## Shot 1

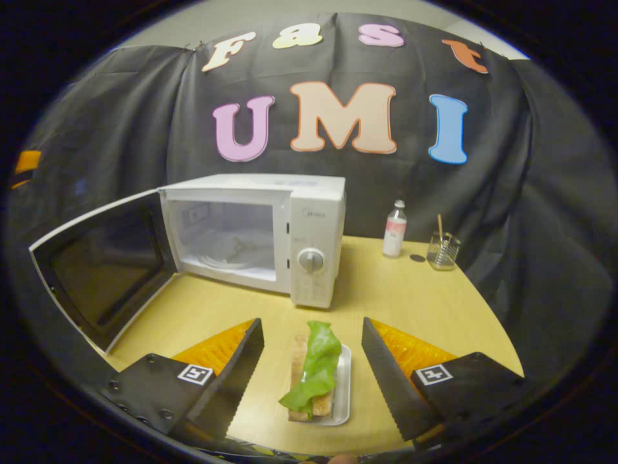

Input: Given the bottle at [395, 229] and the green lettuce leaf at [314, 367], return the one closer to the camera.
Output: The green lettuce leaf is the nearer one.
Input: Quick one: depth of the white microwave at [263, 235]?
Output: About 62.4 cm.
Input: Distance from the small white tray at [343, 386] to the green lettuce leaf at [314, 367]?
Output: Just about 12.5 cm.
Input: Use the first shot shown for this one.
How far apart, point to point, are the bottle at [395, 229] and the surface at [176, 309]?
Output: 65.2 cm
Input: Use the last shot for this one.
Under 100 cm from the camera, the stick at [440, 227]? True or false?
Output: True.
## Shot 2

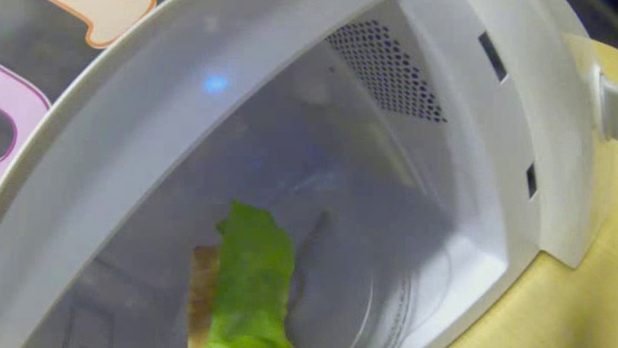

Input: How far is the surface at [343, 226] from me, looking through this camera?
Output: It's roughly 26.4 cm from the lens.
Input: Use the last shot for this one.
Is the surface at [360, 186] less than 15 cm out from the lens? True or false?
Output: False.
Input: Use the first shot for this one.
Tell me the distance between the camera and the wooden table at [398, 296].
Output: Depth: 44.4 cm.
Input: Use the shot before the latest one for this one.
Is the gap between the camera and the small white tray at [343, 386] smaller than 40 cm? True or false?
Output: True.
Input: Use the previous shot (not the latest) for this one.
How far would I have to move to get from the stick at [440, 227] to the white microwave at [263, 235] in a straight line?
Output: Close to 57.6 cm.
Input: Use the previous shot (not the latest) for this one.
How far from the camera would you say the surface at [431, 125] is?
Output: Somewhere near 55.3 cm.
